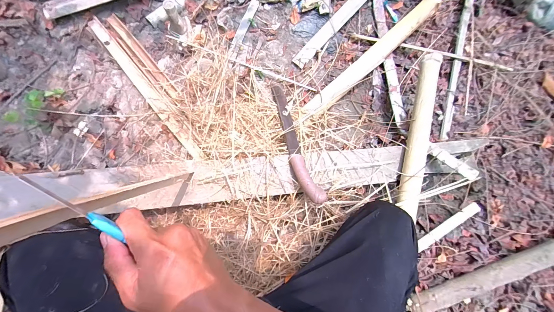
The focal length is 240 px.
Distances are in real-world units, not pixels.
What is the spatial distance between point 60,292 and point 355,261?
0.46m

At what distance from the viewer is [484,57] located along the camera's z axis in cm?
83.0

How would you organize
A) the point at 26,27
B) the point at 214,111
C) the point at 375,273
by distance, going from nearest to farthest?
the point at 375,273
the point at 214,111
the point at 26,27

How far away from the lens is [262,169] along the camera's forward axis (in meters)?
0.57

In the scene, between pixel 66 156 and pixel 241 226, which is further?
pixel 66 156

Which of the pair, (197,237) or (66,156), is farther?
(66,156)

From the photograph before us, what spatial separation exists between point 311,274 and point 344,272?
58mm

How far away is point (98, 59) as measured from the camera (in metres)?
0.79

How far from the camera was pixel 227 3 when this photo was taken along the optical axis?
850mm

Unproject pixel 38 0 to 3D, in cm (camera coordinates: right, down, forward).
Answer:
(-81.5, -53.2, 81.6)

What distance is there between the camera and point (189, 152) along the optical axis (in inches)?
26.91

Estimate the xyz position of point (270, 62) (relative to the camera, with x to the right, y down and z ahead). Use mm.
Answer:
(-21, -308, 783)

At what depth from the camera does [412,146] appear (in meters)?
0.60

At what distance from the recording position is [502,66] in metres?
0.80

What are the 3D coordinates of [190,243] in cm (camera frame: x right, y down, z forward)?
(-7.8, 7.9, 21.5)

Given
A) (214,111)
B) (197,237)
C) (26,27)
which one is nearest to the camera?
(197,237)

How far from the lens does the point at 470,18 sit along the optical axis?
843mm

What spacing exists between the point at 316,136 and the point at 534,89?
80.4 centimetres

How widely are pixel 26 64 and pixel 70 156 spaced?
1.179ft

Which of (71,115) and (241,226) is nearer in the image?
(241,226)

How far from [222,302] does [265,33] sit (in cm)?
80.3

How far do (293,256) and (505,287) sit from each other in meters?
0.55

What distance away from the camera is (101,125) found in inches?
29.21
